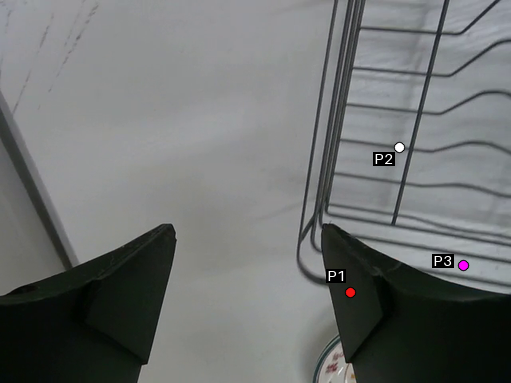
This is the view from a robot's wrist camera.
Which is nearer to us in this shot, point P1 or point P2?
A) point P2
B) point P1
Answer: B
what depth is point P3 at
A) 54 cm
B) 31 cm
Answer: B
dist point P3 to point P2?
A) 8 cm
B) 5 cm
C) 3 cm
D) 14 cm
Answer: D
